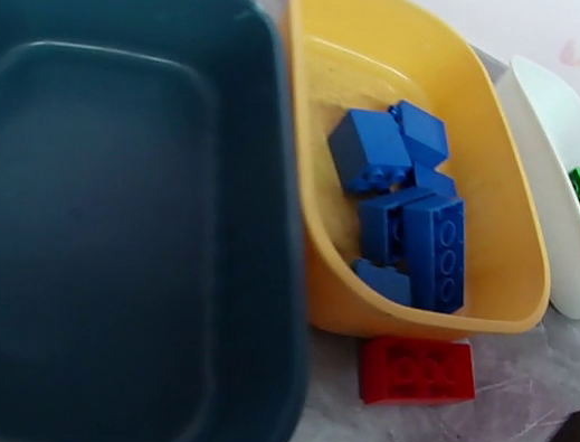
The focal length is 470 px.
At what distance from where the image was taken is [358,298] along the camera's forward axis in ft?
0.569

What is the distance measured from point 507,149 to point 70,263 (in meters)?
0.266

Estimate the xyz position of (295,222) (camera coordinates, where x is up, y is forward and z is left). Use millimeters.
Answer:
(0, 173, -2)

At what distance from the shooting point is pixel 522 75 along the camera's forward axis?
0.397 meters

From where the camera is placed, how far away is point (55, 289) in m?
0.182

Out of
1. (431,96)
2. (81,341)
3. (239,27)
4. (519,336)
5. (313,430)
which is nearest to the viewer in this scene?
(81,341)

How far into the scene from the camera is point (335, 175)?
0.923 feet

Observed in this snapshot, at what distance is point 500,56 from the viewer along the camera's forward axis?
19.81 inches

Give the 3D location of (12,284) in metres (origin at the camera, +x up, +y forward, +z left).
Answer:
(-0.026, 0.173, 0.118)

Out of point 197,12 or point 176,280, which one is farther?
point 197,12

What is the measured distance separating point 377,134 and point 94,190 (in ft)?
0.516

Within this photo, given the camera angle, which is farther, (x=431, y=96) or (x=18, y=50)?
(x=431, y=96)

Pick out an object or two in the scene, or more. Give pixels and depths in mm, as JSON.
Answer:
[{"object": "empty dark teal tray", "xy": [65, 226], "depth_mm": 196}, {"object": "white tray", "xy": [554, 158], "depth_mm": 316}, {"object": "yellow tray", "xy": [512, 282], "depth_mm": 257}]

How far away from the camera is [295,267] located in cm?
16.4

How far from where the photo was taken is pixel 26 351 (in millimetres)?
164

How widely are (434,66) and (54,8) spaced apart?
10.68 inches

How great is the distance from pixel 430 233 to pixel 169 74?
0.171m

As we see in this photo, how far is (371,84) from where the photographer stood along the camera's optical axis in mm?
341
